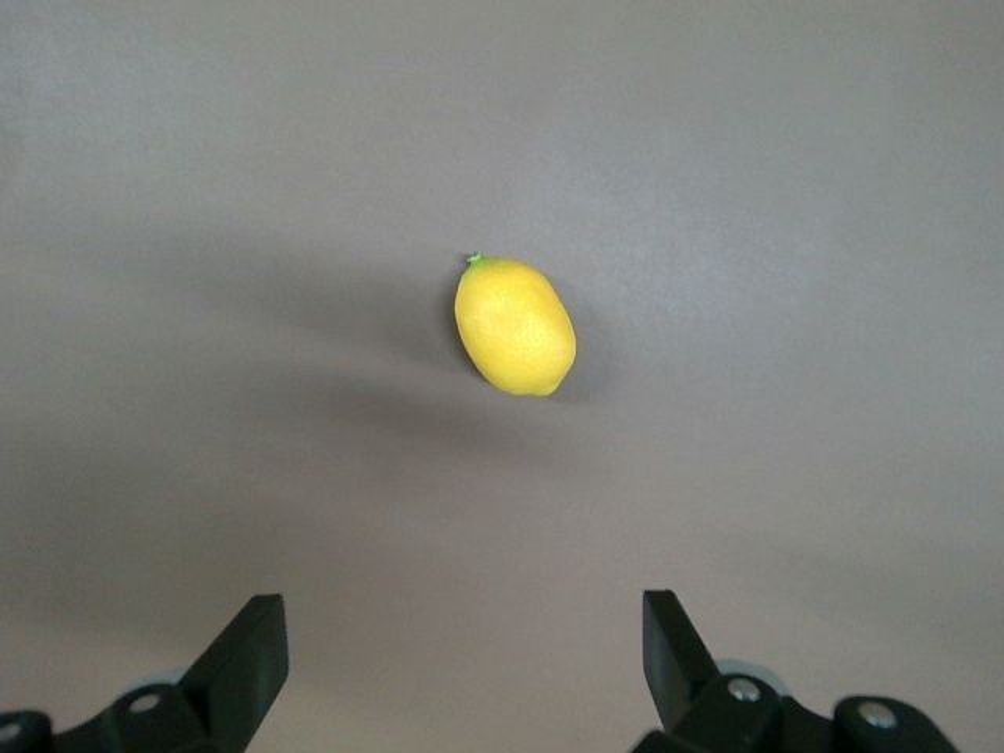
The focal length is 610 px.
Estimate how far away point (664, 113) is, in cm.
36.8
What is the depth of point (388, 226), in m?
0.384
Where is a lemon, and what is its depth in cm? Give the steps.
Location: (518, 336)
Endpoints: (511, 392), (519, 261)
Size in the image = √((519 - 511)² + (392 - 261)²) = 131 px
Physical size ≈ 7.7 cm
Distance = focal length × physical size / size in the image = 610 × 7.7 / 131 = 35.9 cm
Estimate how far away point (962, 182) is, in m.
0.370
